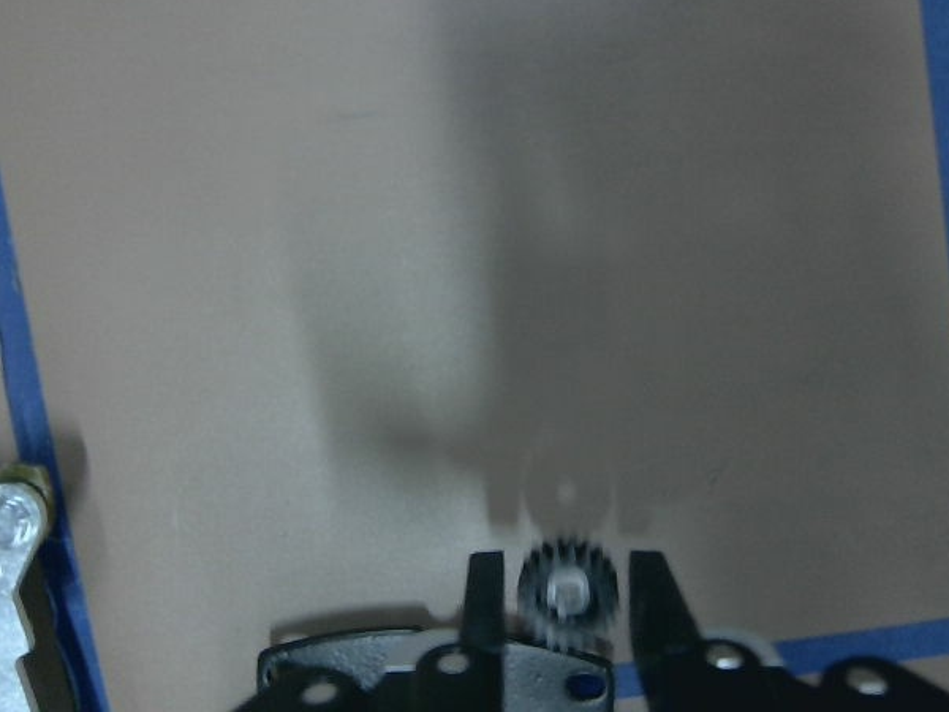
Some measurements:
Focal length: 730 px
What 3D move, in the hand's own frame, puts the fingertips on the gear at (570,578)? (in meters)
right 0.000 m, up 0.008 m and back 0.007 m

